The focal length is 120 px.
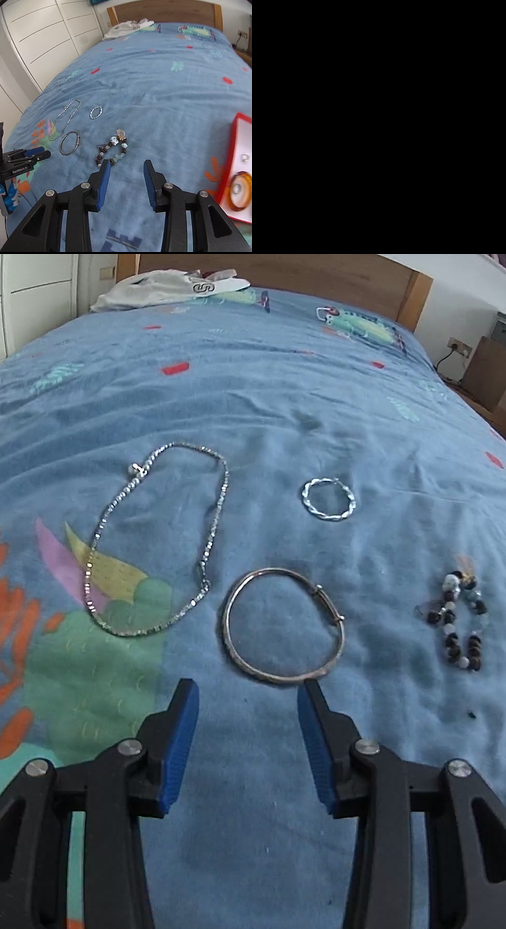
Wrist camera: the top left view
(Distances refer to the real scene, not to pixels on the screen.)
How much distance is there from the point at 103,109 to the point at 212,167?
0.287 m

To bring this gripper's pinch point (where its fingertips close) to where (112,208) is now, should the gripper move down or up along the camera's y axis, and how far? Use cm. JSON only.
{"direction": "down", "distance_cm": 9.7}

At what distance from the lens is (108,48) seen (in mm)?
767

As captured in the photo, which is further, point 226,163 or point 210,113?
point 210,113

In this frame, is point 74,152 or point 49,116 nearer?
point 74,152

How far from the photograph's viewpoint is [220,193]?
0.123 metres

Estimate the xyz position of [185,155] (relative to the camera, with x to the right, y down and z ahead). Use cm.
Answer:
(10.6, 5.1, 18.7)

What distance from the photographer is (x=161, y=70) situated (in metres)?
0.378

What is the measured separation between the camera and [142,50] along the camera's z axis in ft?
1.828

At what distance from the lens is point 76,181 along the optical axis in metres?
0.216

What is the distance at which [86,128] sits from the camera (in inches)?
11.65

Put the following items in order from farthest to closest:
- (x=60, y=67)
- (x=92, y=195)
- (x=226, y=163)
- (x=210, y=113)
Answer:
(x=60, y=67), (x=210, y=113), (x=226, y=163), (x=92, y=195)

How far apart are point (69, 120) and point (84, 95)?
0.346 feet

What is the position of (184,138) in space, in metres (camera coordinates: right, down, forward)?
(0.111, 0.022, 0.207)

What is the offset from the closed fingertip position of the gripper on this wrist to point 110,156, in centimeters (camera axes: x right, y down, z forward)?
(-3.2, 1.6, 10.3)

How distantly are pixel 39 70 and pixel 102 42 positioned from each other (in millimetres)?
748

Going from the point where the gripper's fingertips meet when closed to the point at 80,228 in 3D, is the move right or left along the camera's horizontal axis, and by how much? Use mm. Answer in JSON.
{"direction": "left", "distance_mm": 24}

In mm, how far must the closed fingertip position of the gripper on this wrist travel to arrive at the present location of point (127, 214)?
103

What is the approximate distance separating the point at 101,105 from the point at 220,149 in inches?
12.16

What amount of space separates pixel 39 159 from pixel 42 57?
48.31 inches

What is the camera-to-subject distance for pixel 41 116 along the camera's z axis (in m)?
0.408

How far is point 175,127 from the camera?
0.226 meters

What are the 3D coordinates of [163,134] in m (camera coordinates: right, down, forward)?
(0.073, 0.017, 0.222)

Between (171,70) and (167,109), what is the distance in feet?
0.685

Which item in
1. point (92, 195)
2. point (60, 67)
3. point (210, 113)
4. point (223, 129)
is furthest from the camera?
point (60, 67)

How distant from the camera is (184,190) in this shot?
0.154m
